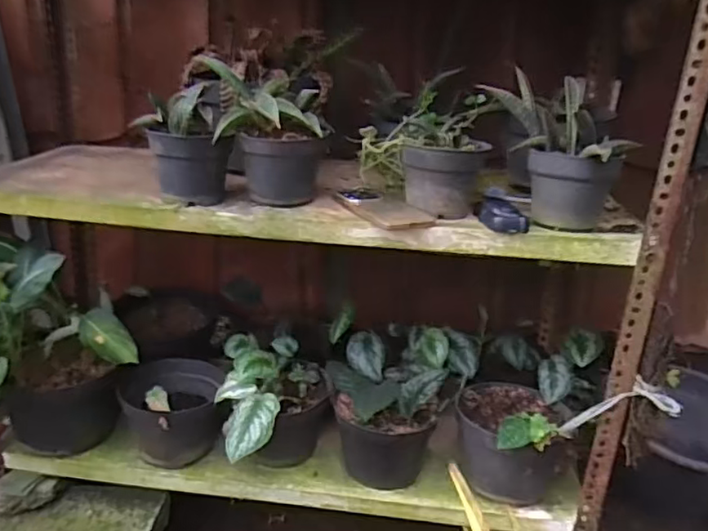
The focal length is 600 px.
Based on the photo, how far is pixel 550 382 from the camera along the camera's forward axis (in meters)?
1.006

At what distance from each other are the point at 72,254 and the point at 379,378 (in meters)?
0.681

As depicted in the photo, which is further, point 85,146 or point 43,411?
point 85,146

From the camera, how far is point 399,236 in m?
0.783

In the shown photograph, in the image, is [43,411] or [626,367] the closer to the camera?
[626,367]

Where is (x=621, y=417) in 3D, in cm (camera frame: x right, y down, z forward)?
(37.0, 21.0, 85.4)

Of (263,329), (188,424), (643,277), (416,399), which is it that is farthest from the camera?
(263,329)

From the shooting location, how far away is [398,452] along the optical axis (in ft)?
3.062

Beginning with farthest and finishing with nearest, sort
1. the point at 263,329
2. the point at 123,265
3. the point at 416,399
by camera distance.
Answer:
the point at 123,265 > the point at 263,329 > the point at 416,399

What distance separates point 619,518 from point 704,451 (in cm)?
22.3

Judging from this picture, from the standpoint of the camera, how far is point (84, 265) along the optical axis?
1227 millimetres

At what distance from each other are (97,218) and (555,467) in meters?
0.793

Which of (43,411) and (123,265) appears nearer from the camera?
(43,411)

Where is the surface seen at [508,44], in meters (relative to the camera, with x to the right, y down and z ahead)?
(0.284, -0.409, 1.131)

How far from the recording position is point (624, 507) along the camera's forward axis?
1124 millimetres

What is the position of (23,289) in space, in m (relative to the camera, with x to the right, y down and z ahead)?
(-0.436, 0.032, 0.770)

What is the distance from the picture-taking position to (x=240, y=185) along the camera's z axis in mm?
860

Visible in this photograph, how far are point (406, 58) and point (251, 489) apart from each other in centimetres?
84.4

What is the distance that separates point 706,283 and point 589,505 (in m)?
0.569

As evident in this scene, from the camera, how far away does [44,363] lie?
0.973m

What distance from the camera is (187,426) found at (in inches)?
40.94

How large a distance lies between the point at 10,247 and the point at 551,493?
36.35 inches

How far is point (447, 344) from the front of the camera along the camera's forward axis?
100.4 centimetres
